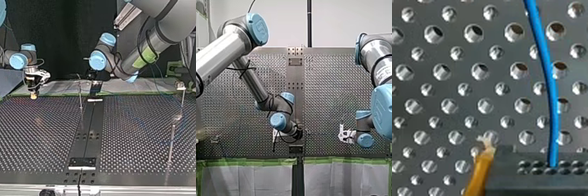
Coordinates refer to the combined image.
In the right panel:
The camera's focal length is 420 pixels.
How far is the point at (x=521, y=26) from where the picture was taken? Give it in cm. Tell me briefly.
Somewhere near 20.4 cm.
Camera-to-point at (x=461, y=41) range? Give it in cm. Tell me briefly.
Depth: 21.4 cm.
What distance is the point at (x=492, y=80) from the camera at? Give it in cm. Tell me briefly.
22.0 cm, roughly.
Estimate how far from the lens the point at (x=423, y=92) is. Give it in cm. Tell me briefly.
23.4 cm or so.
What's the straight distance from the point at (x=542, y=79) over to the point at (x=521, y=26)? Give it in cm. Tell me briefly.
The distance is about 2.9 cm.
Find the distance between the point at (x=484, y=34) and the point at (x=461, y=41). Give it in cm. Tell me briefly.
1.2 cm or so.
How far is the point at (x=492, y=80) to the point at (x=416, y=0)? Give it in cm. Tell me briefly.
Looks like 5.2 cm.
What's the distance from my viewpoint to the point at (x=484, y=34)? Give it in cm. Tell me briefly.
21.0 cm.
